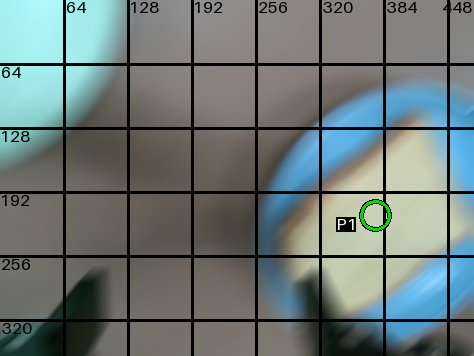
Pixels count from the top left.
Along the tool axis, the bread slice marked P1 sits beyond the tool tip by 10cm.
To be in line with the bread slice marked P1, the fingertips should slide 11cm right.
